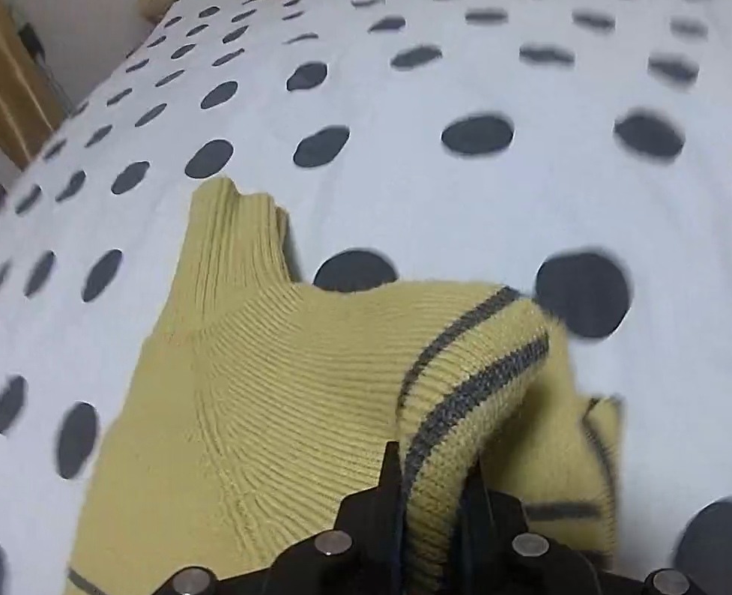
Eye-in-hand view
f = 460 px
Operator: For this image, determine the depth of pixel (597,336). Give it in centimetres.
Robot: 22.4 cm.
Operator: Distance of pixel (619,106) from the lens? Give it in centimetres.
Robot: 33.4 cm.
Operator: Work out how far pixel (85,267) is from the camera's viewpoint. Give it in centimetres.
Robot: 43.4 cm.
